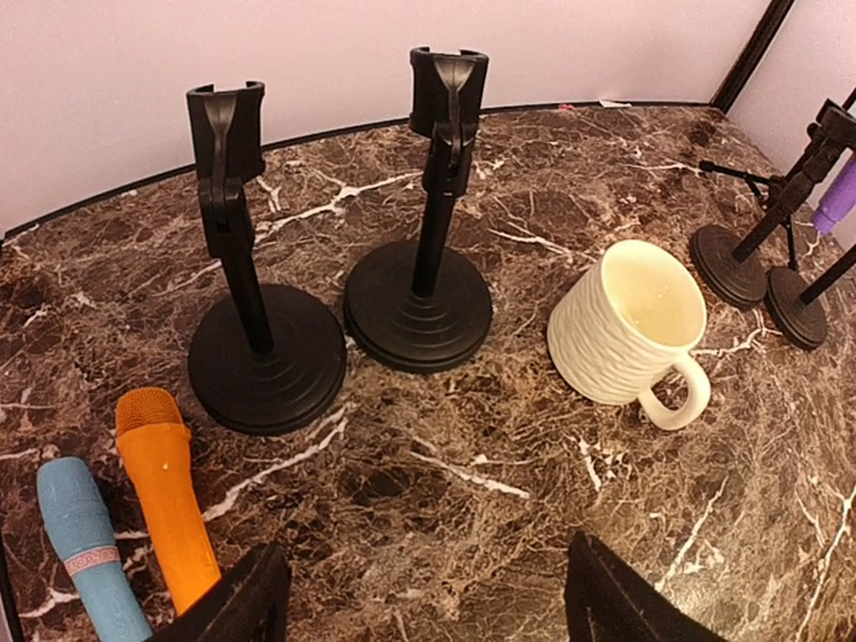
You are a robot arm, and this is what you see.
How far is the black stand at column 265, row 384 from where the fingertips are?
1: 11 cm
2: 22 cm
3: 6 cm
2: 22 cm

Can you confirm the white mug at column 634, row 286 lies to the right of the end effector?
1: Yes
2: No
1: Yes

Still short of the blue microphone at column 75, row 515 after the jaws advance 10 cm straight ahead?
1: Yes
2: No
2: No

What's the left-right separation from the fingertips to the orange microphone at column 153, row 435?
1: right by 15 cm
2: left by 15 cm
2: left by 15 cm

Teleop check — nudging the hand 20 cm forward, would it still be short of the orange microphone at column 153, row 435?
1: Yes
2: No
2: No

